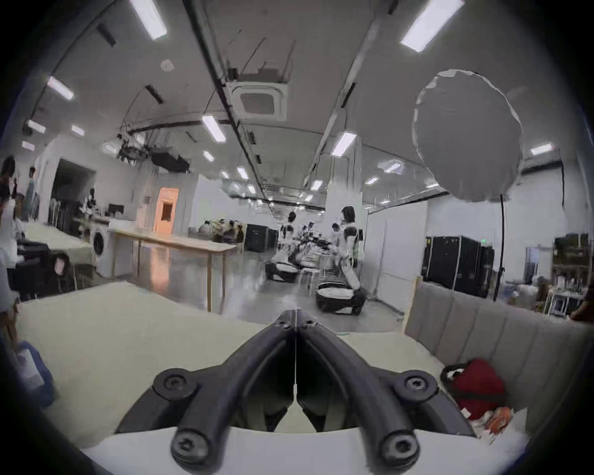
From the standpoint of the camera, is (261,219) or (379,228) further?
(261,219)

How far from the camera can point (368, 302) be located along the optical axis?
2.874 meters

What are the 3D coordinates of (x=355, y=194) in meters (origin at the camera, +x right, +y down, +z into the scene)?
(2.052, -1.533, 5.828)

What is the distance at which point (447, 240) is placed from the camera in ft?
9.843

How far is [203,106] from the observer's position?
4319 millimetres

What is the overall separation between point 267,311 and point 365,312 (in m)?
1.468

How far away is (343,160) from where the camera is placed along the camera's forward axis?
5.900 metres

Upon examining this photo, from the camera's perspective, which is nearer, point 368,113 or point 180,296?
point 180,296

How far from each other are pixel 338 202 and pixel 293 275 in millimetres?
3329

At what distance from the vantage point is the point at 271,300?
2583 millimetres

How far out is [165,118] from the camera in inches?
180.81

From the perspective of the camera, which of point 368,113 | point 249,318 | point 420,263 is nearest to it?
point 249,318

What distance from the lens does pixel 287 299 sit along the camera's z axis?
2.693 metres

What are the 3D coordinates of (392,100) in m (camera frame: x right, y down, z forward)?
(2.663, -3.850, 3.424)

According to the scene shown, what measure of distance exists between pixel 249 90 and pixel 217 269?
3913mm

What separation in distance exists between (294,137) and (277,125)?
0.880 meters

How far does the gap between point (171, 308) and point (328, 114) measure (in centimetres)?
615.4

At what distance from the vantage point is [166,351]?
0.444 m

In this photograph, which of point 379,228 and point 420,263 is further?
point 379,228

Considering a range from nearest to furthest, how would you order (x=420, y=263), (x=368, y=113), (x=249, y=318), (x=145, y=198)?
(x=249, y=318) → (x=420, y=263) → (x=368, y=113) → (x=145, y=198)

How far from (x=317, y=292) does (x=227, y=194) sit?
25.796 ft

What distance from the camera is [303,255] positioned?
4.860m

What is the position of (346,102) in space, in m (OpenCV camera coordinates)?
(1.481, -4.016, 4.087)
